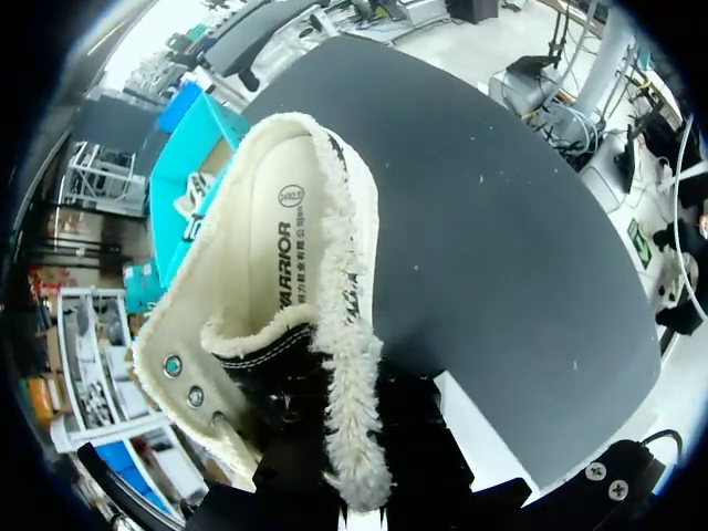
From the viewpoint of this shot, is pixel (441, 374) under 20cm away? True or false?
False.

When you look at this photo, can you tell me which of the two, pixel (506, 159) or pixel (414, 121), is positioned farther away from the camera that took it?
Pixel (414, 121).

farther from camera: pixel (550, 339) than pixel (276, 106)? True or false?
False.

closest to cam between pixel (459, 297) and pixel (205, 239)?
Pixel (205, 239).

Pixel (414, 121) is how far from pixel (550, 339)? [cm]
40.3cm.

